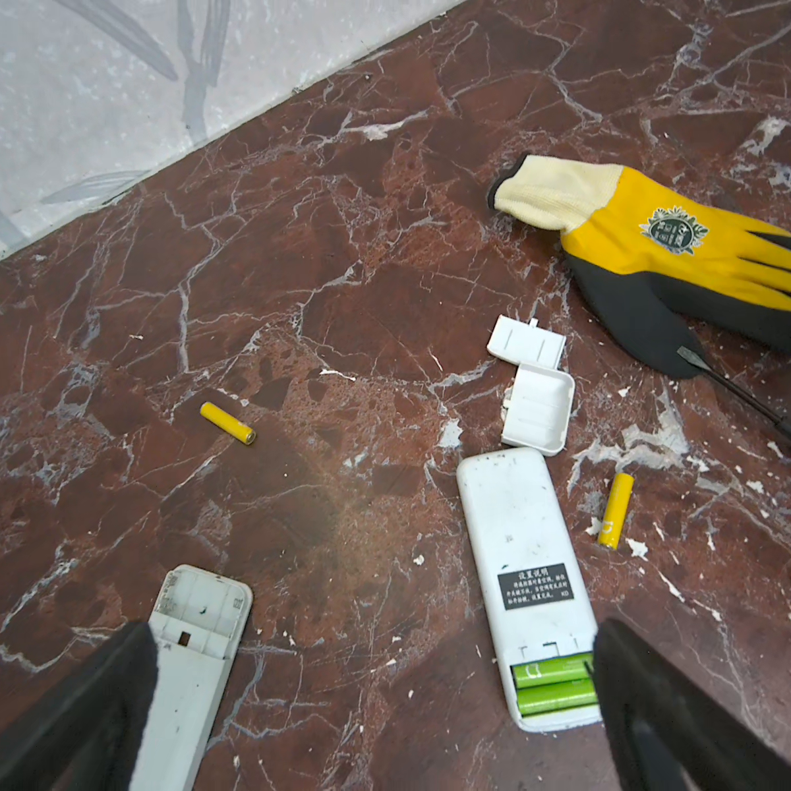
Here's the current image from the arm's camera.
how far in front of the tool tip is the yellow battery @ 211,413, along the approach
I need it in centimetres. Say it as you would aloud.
twenty-one centimetres
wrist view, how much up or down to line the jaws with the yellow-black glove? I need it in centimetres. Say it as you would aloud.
up: three centimetres
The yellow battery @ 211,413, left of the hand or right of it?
left
